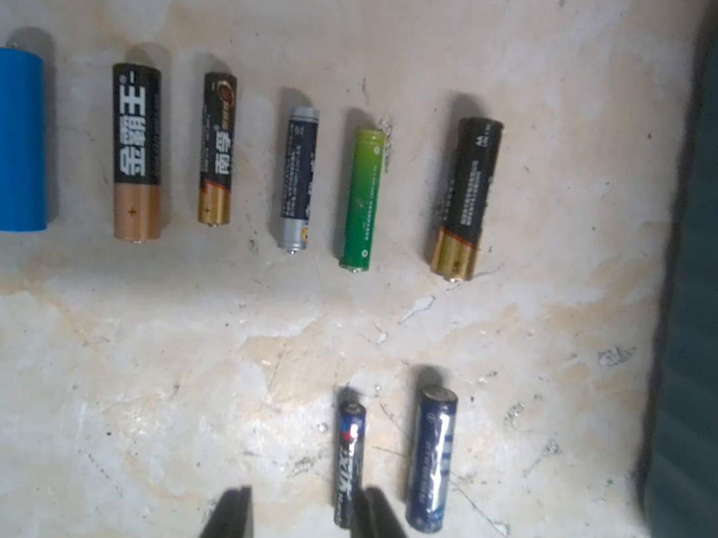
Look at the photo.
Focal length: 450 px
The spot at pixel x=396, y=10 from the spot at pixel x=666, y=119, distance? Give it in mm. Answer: approx. 102 mm
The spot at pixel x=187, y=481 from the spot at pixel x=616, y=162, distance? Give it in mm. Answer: approx. 187 mm
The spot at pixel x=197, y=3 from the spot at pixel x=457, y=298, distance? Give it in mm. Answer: approx. 126 mm
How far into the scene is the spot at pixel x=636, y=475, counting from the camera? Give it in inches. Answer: approx. 7.6 in
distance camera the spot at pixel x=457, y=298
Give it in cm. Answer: approx. 16.5 cm
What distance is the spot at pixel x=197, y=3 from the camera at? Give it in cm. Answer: approx. 13.2 cm
